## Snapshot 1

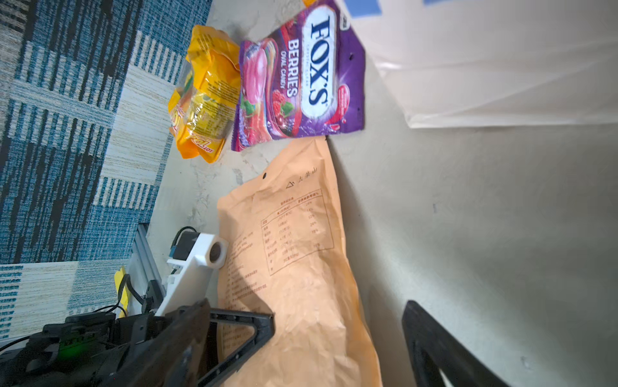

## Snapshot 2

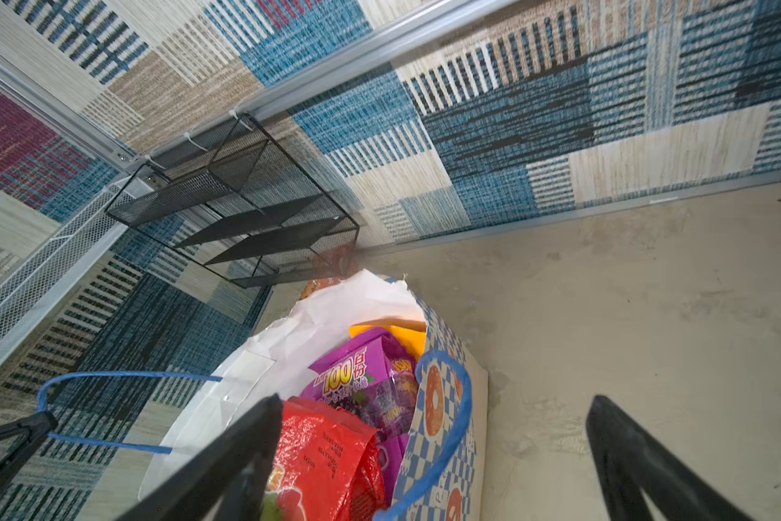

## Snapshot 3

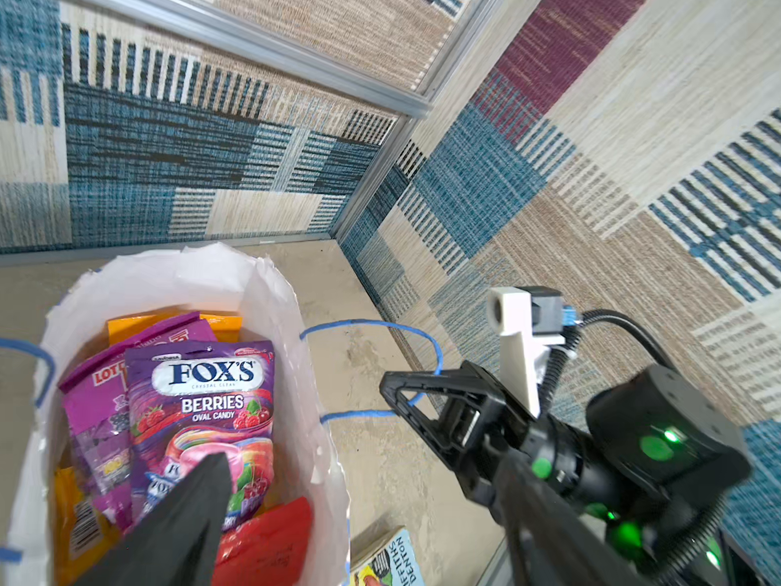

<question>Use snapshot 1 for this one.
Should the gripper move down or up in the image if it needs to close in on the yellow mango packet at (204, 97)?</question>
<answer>up</answer>
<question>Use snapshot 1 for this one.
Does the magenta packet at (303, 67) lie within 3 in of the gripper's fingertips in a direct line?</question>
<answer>No.</answer>
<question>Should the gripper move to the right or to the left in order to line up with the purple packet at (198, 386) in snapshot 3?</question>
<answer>left</answer>
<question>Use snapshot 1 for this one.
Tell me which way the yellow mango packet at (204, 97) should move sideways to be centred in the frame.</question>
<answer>right</answer>
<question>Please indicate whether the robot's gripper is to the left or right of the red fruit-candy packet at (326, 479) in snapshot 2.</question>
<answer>right</answer>
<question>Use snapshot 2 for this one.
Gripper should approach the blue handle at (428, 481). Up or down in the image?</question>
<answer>down</answer>
